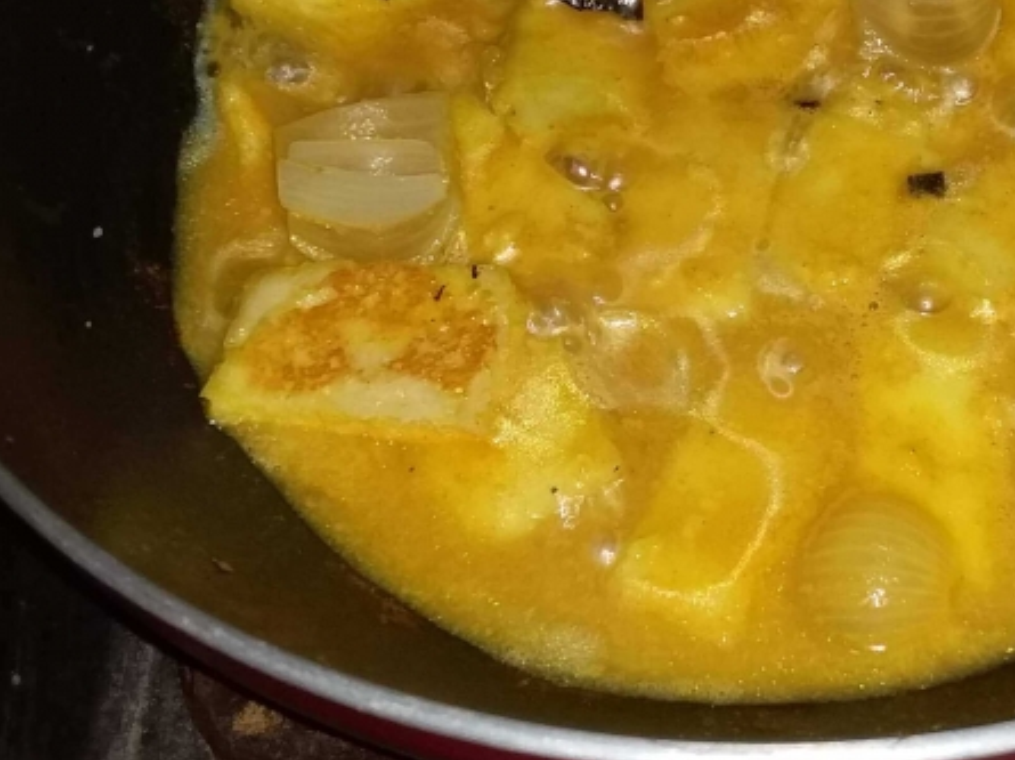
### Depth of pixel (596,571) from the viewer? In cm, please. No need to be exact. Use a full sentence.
The z-distance from the camera to pixel (596,571) is 32 cm.

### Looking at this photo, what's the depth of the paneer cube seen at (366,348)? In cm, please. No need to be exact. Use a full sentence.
The depth of the paneer cube seen at (366,348) is 32 cm.

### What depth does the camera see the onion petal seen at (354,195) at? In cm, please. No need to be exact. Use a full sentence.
As far as I can tell, the onion petal seen at (354,195) is 34 cm from the camera.

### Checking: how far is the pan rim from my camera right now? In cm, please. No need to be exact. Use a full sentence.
The pan rim sits 24 cm from the camera.

